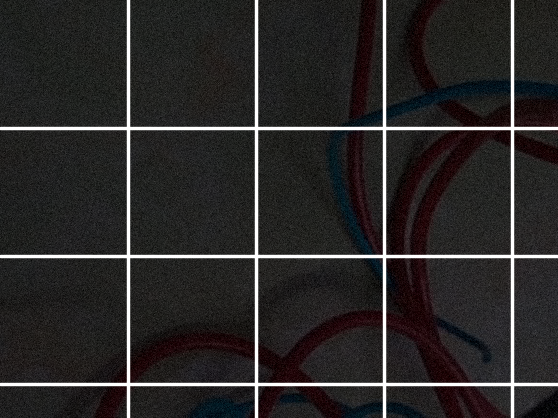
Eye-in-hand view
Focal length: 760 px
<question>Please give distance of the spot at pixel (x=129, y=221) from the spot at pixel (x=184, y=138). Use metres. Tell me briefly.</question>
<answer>approx 0.020 m</answer>
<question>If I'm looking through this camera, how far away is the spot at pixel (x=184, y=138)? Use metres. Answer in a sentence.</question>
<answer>I'd estimate 0.144 m.</answer>
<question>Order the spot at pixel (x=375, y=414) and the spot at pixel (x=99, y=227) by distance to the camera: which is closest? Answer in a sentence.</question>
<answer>The nearer one is the spot at pixel (x=99, y=227).</answer>
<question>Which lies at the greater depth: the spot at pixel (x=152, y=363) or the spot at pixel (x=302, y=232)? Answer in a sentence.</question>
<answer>The spot at pixel (x=302, y=232), it's more distant.</answer>
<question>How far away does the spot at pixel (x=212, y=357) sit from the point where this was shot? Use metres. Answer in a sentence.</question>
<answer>I'd estimate 0.141 m.</answer>
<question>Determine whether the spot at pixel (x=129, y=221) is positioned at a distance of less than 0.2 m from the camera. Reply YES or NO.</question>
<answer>YES.</answer>
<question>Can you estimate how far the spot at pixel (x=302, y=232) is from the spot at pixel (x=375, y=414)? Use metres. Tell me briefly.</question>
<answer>Approximately 0.043 m.</answer>
